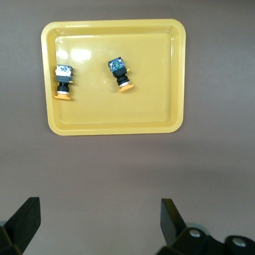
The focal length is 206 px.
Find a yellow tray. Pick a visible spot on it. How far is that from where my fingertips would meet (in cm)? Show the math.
Where the fingertips would meet: at (102, 203), depth ≈ 16.4 cm
Yellow tray: at (115, 113), depth ≈ 53.3 cm
Forward = object depth - fingertip depth = 53.3 - 16.4 = 36.9 cm
Right of the fingertips ≈ 0.8 cm
Down from the fingertips ≈ -9.7 cm
Total distance = √(forward² + right² + down²) = √(36.9² + 0.8² + (-9.7)²) = 38.2 cm
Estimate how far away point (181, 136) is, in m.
0.54
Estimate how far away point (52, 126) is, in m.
0.51
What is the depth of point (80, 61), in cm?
50.9
